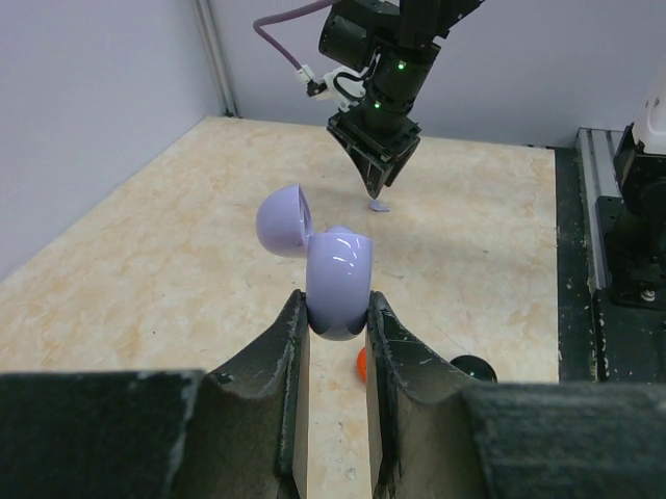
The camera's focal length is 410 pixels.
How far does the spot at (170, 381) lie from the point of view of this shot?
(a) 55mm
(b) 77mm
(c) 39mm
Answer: (c)
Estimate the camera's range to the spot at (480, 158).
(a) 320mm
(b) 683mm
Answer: (b)
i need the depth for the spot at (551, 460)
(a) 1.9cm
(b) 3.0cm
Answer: (b)
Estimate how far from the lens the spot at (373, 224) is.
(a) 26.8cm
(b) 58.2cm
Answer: (b)
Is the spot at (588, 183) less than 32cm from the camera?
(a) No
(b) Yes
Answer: (a)
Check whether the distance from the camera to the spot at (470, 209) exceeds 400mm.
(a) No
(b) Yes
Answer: (b)
